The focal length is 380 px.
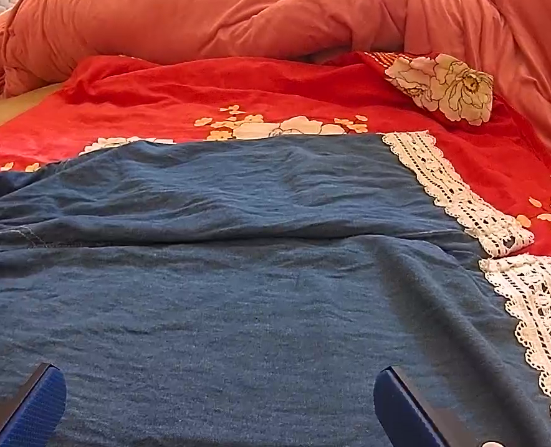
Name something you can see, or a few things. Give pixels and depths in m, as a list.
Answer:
- bunched-up salmon-pink quilt (348, 4): 0.529 m
- red floral bedspread (286, 98): 0.538 m

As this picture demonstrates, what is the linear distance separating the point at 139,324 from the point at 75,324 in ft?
0.120

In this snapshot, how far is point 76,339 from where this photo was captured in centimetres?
16.7

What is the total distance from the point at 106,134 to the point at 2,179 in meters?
0.170

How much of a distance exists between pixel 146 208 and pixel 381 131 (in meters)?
0.309

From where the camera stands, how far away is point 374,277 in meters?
0.216

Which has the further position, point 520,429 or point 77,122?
point 77,122

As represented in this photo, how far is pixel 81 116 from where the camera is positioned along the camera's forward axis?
1.659 ft

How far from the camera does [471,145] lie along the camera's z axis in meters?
0.423

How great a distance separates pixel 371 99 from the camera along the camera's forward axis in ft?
1.773

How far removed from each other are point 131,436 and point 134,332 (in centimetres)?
5.7

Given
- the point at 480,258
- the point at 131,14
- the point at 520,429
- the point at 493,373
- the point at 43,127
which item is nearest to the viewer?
the point at 520,429

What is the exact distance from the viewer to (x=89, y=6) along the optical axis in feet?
1.972

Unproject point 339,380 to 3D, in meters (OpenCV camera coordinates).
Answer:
(0.029, 0.067, 0.154)

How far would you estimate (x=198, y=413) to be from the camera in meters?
0.138

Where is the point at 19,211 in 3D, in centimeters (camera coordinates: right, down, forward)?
(-20.7, -1.4, 26.2)

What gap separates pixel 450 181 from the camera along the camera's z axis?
35.1 cm

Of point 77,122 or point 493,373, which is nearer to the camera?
point 493,373
